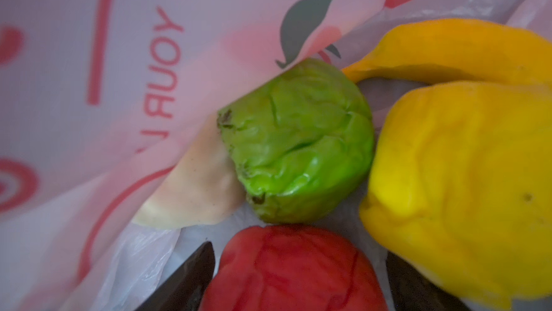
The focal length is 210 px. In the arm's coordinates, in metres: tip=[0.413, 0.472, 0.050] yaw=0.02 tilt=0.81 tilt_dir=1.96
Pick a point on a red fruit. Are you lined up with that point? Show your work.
Red fruit: pixel (294, 277)
Spot straight below the gripper: (296, 255)
Error right in the image ≈ 0.006 m
Error up in the image ≈ -0.002 m
Image right, in the arm's axes = (cos(yaw), sin(yaw)) = (cos(0.02), sin(0.02)) = (1.000, 0.020)
Image up, in the arm's axes = (-sin(yaw), cos(yaw)) = (-0.020, 1.000)
Move = error right * image right + error up * image up = 0.006 * (1.000, 0.020) + (-0.002) * (-0.020, 1.000) = (0.006, -0.002) m
New position = tip + move = (0.413, 0.472) + (0.006, -0.002) = (0.419, 0.470) m
Length of the move = sqrt(0.006^2 + (-0.002)^2) = 0.006 m
Lined up (within 0.02 m)? 0.006 < 0.02, so yes
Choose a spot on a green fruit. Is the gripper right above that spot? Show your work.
Green fruit: pixel (300, 140)
Spot straight below the gripper: (296, 255)
Error right in the image ≈ 0.010 m
Error up in the image ≈ 0.044 m
Image right, in the arm's axes = (cos(yaw), sin(yaw)) = (cos(0.02), sin(0.02)) = (1.000, 0.020)
Image up, in the arm's axes = (-sin(yaw), cos(yaw)) = (-0.020, 1.000)
Move = error right * image right + error up * image up = 0.010 * (1.000, 0.020) + 0.044 * (-0.020, 1.000) = (0.009, 0.044) m
New position = tip + move = (0.413, 0.472) + (0.009, 0.044) = (0.422, 0.516) m
Length of the move = sqrt(0.009^2 + 0.044^2) = 0.045 m
Lined up (within 0.02 m)? 0.045 >= 0.02, so no
